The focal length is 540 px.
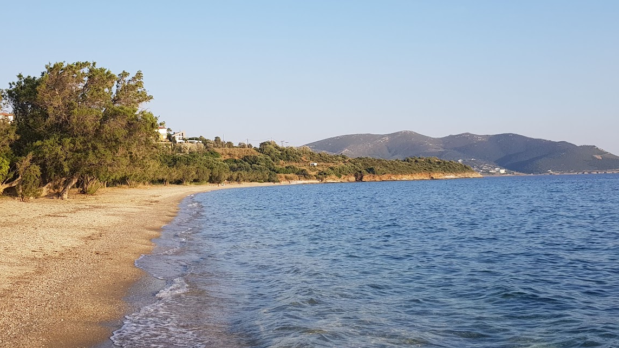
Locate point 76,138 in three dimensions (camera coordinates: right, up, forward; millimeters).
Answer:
(-16085, 2414, 36634)

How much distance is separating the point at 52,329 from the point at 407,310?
23.6 ft

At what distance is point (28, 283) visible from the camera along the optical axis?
39.9 feet

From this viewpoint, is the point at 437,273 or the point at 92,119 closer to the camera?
the point at 437,273

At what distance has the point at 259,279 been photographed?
15.4 m

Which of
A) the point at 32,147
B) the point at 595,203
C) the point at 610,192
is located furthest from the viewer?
the point at 610,192

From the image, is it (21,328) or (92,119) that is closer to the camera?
(21,328)

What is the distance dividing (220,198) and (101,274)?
5003cm

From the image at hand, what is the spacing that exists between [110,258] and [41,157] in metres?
21.6

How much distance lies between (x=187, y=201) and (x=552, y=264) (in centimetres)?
4156

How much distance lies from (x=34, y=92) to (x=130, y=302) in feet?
102

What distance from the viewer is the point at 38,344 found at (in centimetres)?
841

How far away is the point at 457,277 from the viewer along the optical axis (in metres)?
15.6

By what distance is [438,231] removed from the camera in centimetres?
2843

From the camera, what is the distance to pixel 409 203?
5766cm

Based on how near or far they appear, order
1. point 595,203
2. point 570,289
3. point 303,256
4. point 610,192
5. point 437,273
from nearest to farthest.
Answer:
1. point 570,289
2. point 437,273
3. point 303,256
4. point 595,203
5. point 610,192

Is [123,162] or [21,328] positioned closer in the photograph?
[21,328]

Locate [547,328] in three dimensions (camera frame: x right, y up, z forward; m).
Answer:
(4.55, -2.98, 10.28)

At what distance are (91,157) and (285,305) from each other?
2862 centimetres

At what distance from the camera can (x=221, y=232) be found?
89.9 feet

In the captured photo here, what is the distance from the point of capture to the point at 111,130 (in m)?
38.3

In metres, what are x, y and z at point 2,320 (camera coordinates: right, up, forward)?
(-5.54, -2.64, 9.39)

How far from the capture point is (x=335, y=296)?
43.2 feet
